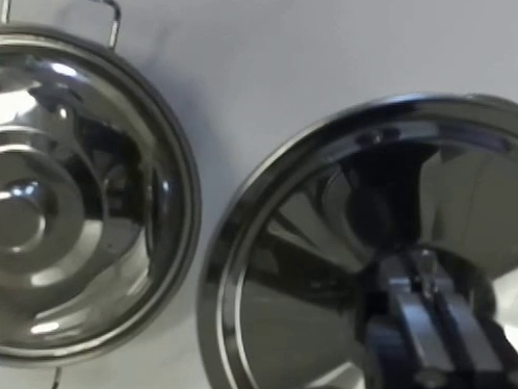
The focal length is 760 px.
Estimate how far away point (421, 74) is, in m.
0.252
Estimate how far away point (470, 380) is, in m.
0.134
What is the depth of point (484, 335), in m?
0.148
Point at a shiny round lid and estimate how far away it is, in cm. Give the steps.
Position in the image: (25, 184)
Opposite edges: (23, 24), (23, 363)
Size in the image = 363 - 24 = 339 px
Physical size: about 10.0 cm
Distance = focal length * physical size / size in the image = 760 * 10.0 / 339 = 22.4 cm
